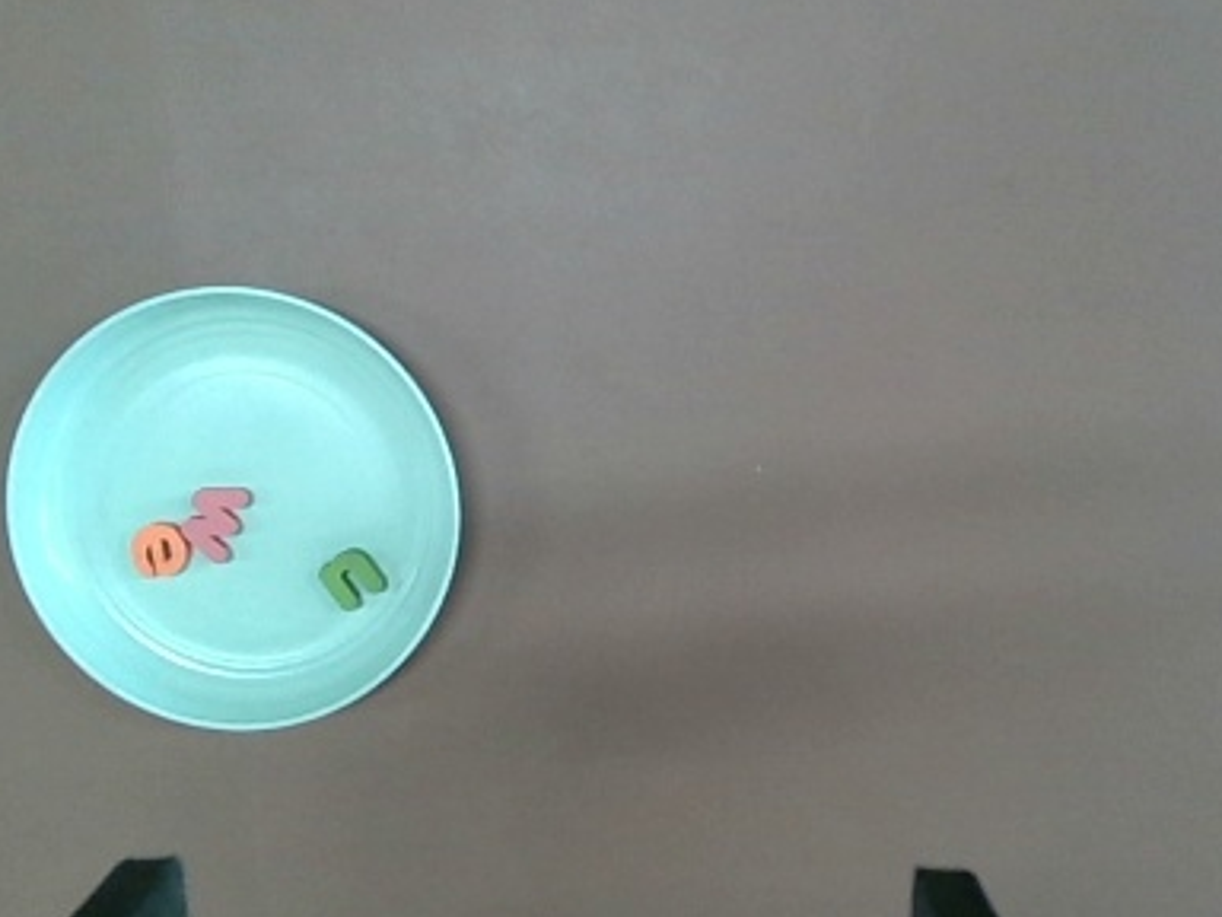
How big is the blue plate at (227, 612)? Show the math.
Physical size: about 19.9 cm
Edge pixels: (7, 507), (459, 507)
Size in pixels = 459 - 7 = 452 px
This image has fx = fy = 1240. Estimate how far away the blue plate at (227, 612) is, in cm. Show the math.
Distance from the camera = focal length * physical size / size in pixels = 1240 * 19.9 / 452 = 54.6 cm
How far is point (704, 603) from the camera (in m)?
0.570
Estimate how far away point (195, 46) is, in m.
0.538
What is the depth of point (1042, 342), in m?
0.557
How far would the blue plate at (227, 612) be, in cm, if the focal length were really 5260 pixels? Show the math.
Distance from the camera = focal length * physical size / size in pixels = 5260 * 19.9 / 452 = 231.6 cm
